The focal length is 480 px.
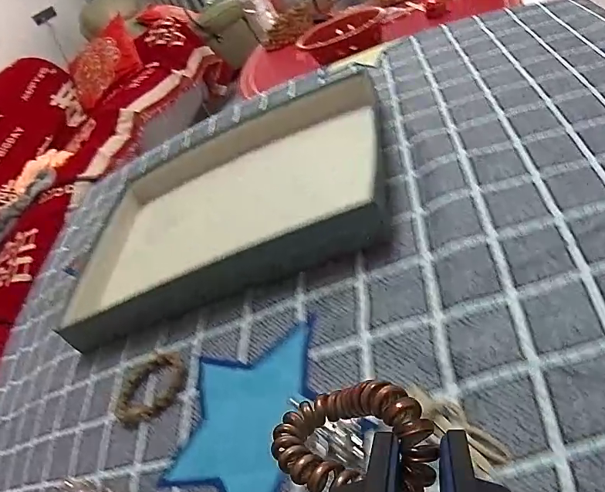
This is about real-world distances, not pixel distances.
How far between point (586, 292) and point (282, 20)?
1.193 meters

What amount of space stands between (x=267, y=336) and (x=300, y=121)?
9.66 inches

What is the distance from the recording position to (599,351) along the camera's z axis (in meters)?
0.172

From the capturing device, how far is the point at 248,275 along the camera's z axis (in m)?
0.308

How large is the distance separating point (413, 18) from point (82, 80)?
6.141 ft

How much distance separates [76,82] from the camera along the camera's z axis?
7.208ft

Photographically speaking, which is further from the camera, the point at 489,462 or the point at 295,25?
the point at 295,25

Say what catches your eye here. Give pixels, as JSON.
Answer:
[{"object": "brown coil", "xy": [351, 419]}]

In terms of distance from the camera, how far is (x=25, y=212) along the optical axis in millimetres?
1306

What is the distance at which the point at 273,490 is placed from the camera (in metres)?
0.205

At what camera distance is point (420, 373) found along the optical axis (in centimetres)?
21.1

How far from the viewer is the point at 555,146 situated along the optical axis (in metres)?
0.279

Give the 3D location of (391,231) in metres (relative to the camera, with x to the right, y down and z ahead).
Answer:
(0.055, -0.009, 0.290)

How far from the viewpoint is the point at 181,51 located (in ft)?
7.030

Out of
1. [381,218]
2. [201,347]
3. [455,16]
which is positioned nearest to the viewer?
[381,218]

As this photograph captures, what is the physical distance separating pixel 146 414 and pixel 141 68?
2.162m

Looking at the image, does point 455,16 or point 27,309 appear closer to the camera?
point 27,309

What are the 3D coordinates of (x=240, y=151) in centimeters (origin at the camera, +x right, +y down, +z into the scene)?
(-6.6, -9.6, 47.8)
